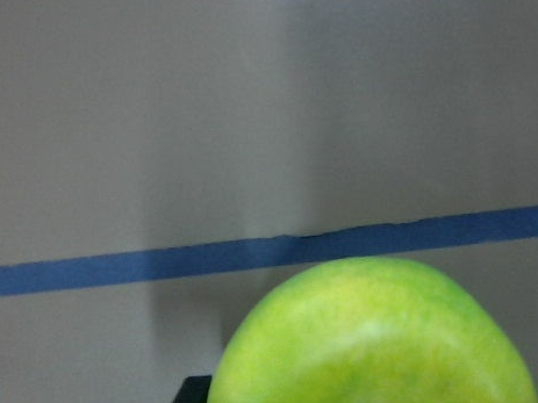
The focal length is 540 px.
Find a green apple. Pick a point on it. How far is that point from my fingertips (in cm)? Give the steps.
Where the fingertips would meet: at (376, 385), depth ≈ 16.0 cm
Green apple: at (368, 364), depth ≈ 12.0 cm
Ahead = object depth - fingertip depth = 12.0 - 16.0 = -4.0 cm
Right of the fingertips ≈ -0.5 cm
Down from the fingertips ≈ -1.9 cm
Total distance = √(ahead² + right² + down²) = √((-4.0)² + (-0.5)² + (-1.9)²) = 4.5 cm
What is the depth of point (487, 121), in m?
0.172
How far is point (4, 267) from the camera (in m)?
0.174
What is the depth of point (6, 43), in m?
0.175
